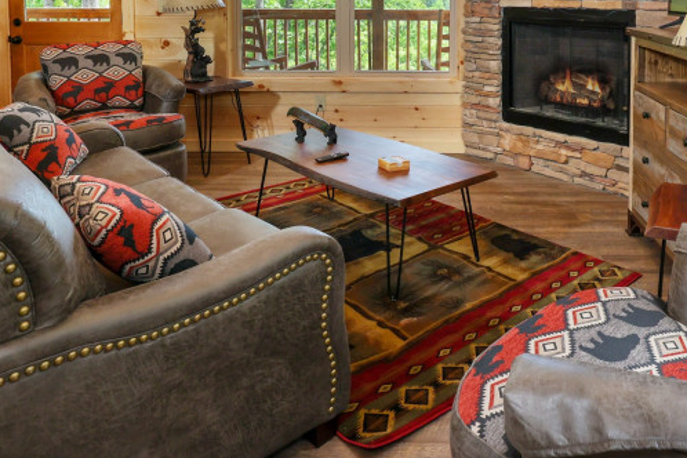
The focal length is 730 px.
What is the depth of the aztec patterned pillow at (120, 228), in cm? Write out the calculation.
Endpoints: (53, 178), (182, 271)
Real span ≈ 37.4 cm
Span in the image = √((182 - 53)² + (271 - 178)²) = 159 px
Depth = focal length × real span / span in the image = 730 × 37.4 / 159 = 171.7 cm
